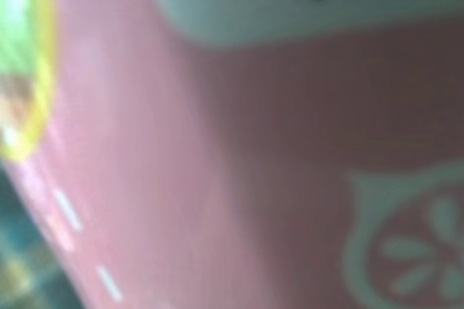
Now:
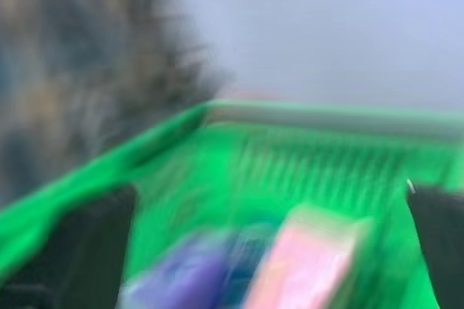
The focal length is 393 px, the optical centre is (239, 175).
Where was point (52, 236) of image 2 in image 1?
on the gripper
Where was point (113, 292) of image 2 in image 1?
on the gripper
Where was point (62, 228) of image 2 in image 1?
on the gripper
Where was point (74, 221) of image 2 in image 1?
on the gripper
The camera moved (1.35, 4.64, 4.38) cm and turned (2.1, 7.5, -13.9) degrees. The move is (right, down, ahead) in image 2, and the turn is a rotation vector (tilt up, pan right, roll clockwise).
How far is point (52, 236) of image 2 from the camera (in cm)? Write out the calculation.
In image 1: it moves with the camera, so can't triangulate
Depth ≈ 7.2 cm
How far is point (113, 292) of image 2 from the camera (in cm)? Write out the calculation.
In image 1: it moves with the camera, so can't triangulate
Depth ≈ 8.1 cm
